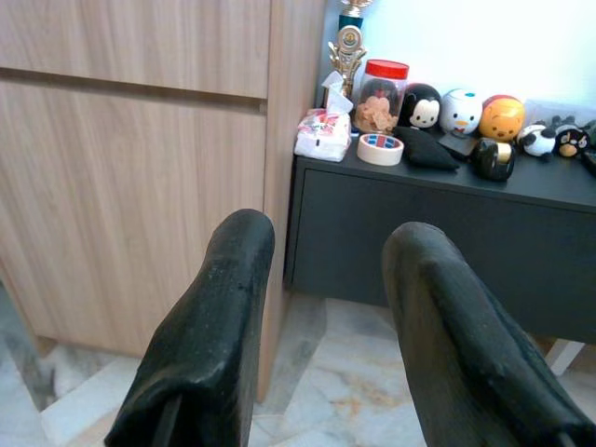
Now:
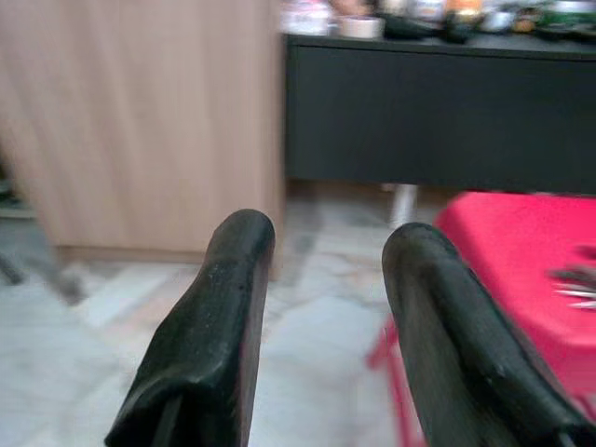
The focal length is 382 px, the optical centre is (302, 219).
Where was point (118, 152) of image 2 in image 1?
[103, 265]
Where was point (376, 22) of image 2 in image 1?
[397, 151]
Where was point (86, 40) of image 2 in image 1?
[74, 165]
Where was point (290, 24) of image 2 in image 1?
[300, 146]
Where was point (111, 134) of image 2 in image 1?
[96, 249]
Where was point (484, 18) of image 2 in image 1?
[523, 137]
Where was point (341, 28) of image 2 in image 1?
[358, 150]
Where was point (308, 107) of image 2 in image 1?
[314, 228]
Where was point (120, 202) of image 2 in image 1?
[103, 309]
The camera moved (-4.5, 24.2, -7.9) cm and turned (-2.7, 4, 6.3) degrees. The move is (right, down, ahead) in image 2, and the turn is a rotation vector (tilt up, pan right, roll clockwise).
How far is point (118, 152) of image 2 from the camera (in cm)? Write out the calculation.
In image 1: (103, 265)
Lens distortion: small
Without the rotation = (103, 265) rotated by (2.7, -4, -6.3) degrees = (75, 272)
Shift in y = 272 − 152 = 120 px
Pixels from centre = 272 − 219 = 53 px
Depth = (focal length × move down − pixels from centre × move ahead) / shift = (382 × 24.2 − 53 × (-7.9)) / 120 = (9244.4 − (-418.7)) / 120 = 9663.1 / 120 = 80.5 cm
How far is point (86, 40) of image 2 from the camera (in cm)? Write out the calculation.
In image 1: (74, 165)
Lens distortion: small
Without the rotation = (74, 165) rotated by (2.7, -4, -6.3) degrees = (29, 172)
Shift in y = 172 − 40 = 132 px
Pixels from centre = 172 − 219 = -47 px
Depth = (focal length × move down − pixels from centre × move ahead) / shift = (382 × 24.2 − (-47) × (-7.9)) / 132 = (9244.4 − 371.3) / 132 = 8873.1 / 132 = 67.2 cm
